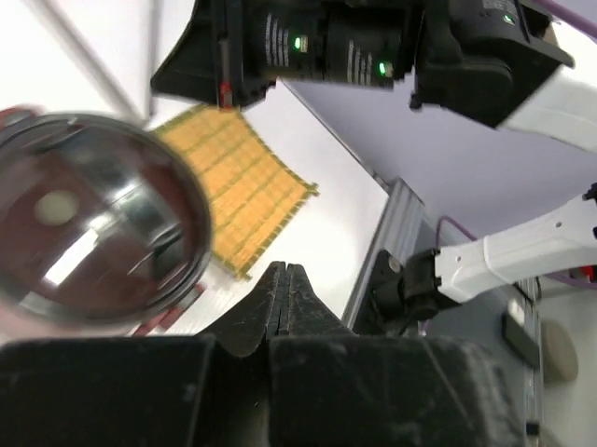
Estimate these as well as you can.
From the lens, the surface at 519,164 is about 667 mm away.
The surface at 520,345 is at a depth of 870 mm.
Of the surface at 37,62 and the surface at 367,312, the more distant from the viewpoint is the surface at 367,312.
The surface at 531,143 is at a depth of 634 mm.
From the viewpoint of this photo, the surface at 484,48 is 214 mm away.
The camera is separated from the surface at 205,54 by 277 mm.
